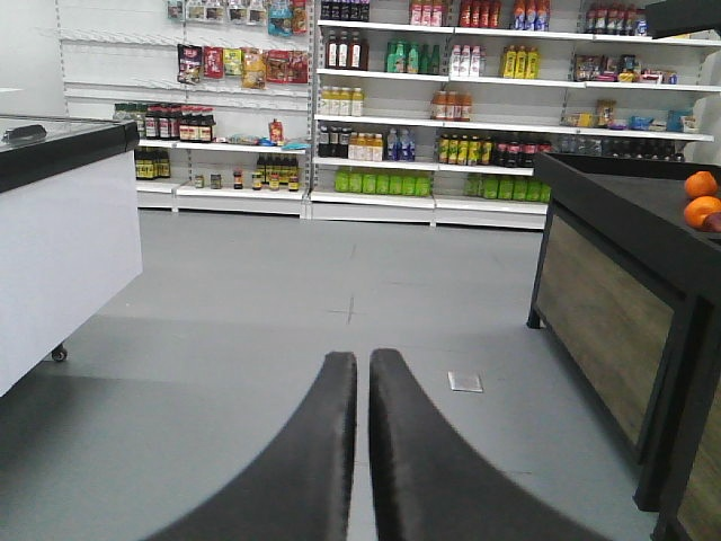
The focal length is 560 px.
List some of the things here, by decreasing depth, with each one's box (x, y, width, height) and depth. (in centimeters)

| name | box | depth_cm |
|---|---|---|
| snack bag | [241, 47, 25, 42] | 403.1 |
| snack bag | [266, 50, 25, 33] | 400.6 |
| snack bag | [223, 48, 20, 29] | 399.7 |
| snack bag | [204, 46, 20, 33] | 399.5 |
| snack bag | [177, 44, 26, 41] | 398.9 |
| snack bag | [268, 0, 25, 37] | 394.0 |
| white shelf | [313, 157, 125, 14] | 392.3 |
| yellow bottle | [502, 46, 15, 33] | 380.6 |
| yellow bottle | [514, 46, 13, 33] | 379.7 |
| yellow bottle | [525, 47, 16, 32] | 379.4 |
| white bottle | [459, 45, 12, 33] | 377.2 |
| white bottle | [449, 45, 13, 32] | 377.2 |
| orange fruit | [685, 171, 34, 27] | 178.6 |
| orange fruit | [684, 196, 37, 33] | 138.2 |

